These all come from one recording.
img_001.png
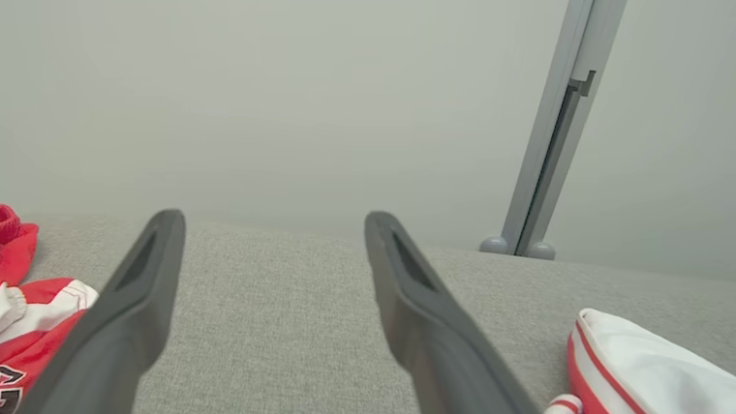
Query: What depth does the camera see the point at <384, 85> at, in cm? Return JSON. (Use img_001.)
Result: {"estimate_cm": 66.8}
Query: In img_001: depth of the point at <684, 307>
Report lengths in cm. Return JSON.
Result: {"estimate_cm": 42.5}
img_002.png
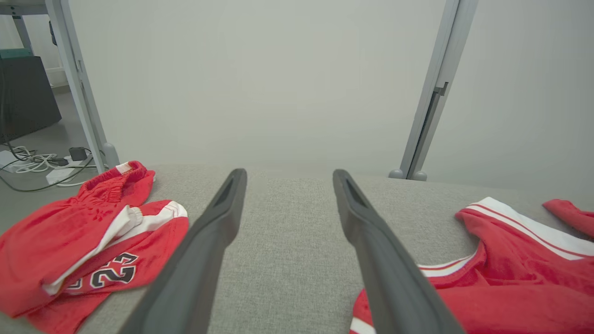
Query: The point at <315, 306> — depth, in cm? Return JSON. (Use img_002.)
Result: {"estimate_cm": 18.9}
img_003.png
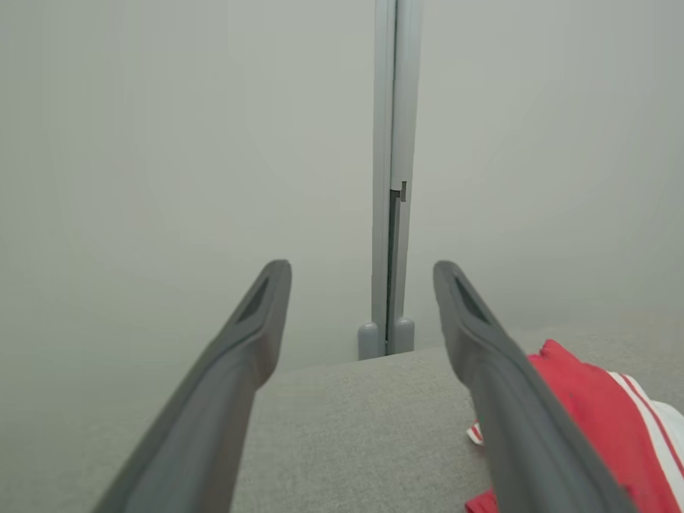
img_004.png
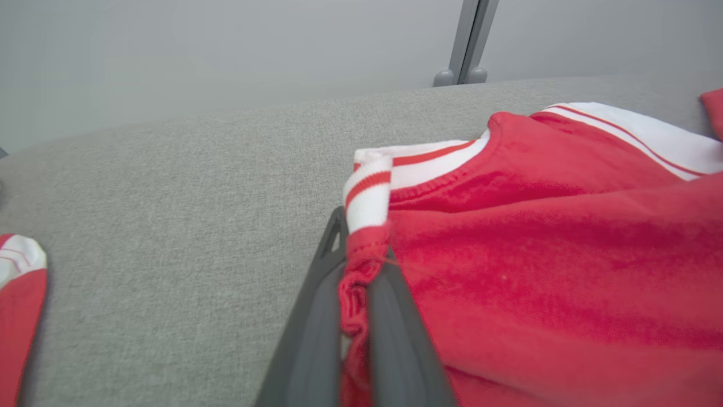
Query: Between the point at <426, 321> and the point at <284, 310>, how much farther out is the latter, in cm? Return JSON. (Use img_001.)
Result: {"estimate_cm": 25.2}
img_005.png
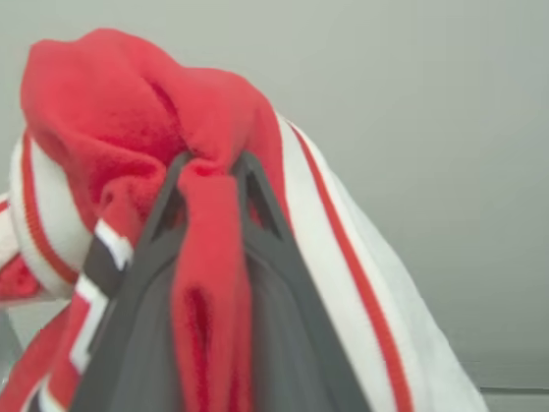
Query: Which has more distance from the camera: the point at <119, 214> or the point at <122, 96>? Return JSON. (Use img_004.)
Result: {"estimate": "point at <122, 96>"}
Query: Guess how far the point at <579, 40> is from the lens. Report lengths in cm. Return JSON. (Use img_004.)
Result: {"estimate_cm": 52.4}
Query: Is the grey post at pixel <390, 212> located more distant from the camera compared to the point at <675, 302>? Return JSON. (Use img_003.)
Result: {"estimate": false}
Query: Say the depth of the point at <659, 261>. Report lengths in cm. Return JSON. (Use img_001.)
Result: {"estimate_cm": 79.7}
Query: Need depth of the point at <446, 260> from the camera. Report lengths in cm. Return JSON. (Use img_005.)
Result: {"estimate_cm": 62.4}
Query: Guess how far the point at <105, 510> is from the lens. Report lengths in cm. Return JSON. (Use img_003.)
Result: {"estimate_cm": 5.3}
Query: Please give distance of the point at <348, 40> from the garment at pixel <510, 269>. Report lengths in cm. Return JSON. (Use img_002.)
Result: {"estimate_cm": 53.3}
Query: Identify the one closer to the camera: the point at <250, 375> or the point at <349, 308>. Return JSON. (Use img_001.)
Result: {"estimate": "point at <250, 375>"}
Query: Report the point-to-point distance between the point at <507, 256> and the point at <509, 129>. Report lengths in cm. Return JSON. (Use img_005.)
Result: {"estimate_cm": 16.4}
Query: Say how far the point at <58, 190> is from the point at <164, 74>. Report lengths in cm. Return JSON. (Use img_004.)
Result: {"estimate_cm": 37.4}
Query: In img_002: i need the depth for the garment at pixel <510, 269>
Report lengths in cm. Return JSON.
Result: {"estimate_cm": 20.0}
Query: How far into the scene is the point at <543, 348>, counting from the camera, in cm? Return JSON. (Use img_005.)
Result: {"estimate_cm": 67.5}
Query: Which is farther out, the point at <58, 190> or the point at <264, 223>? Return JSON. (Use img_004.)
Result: {"estimate": "point at <58, 190>"}
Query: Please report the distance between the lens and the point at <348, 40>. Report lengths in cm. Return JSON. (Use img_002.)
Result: {"estimate_cm": 54.9}
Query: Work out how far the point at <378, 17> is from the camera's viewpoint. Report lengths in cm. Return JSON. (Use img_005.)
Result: {"estimate_cm": 48.0}
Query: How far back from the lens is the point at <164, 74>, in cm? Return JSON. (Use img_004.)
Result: {"estimate_cm": 48.0}
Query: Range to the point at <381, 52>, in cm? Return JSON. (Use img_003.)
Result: {"estimate_cm": 53.1}
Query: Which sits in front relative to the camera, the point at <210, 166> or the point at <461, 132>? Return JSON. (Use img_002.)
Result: {"estimate": "point at <210, 166>"}
